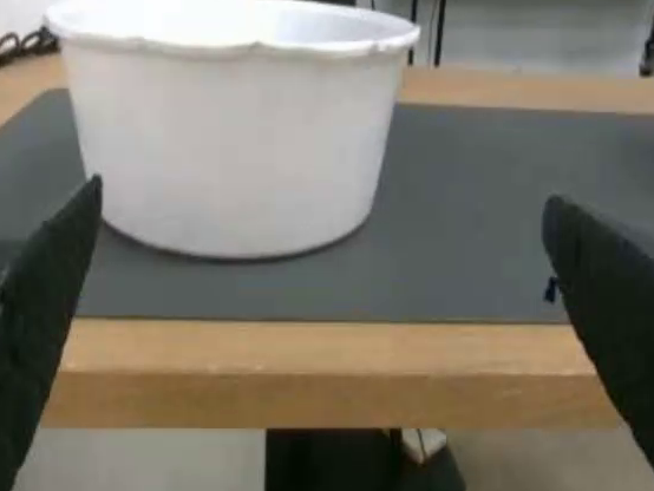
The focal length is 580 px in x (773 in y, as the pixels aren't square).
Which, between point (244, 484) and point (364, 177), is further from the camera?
point (244, 484)

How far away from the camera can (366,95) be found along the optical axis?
0.330 m

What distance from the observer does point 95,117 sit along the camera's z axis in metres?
0.310

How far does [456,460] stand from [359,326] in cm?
126.8

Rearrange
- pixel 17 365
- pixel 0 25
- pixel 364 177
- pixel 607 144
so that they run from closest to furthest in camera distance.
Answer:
1. pixel 17 365
2. pixel 364 177
3. pixel 607 144
4. pixel 0 25

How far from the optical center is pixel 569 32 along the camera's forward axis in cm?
315.8

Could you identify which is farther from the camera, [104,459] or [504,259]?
[104,459]

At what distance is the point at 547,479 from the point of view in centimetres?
145.3

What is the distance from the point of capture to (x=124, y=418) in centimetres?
27.6

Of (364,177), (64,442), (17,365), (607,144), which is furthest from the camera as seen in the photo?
(64,442)

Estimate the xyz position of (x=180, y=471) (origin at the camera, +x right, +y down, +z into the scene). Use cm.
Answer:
(-28.2, 32.5, 108.8)

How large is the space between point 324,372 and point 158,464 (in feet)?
2.959

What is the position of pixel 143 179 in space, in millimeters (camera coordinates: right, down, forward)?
(-104, -28, 315)

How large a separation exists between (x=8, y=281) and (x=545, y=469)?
1569 millimetres

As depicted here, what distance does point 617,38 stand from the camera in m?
3.208

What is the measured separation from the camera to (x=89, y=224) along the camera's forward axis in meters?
0.122

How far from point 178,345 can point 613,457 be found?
1.547m

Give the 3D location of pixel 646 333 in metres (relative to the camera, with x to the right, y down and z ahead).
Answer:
(0.054, 0.011, 0.102)

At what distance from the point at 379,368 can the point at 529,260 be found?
144 millimetres

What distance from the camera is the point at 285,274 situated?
13.23 inches

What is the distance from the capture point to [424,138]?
0.562 metres

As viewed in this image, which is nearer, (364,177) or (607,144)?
(364,177)

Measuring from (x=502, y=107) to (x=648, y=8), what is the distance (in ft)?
9.922
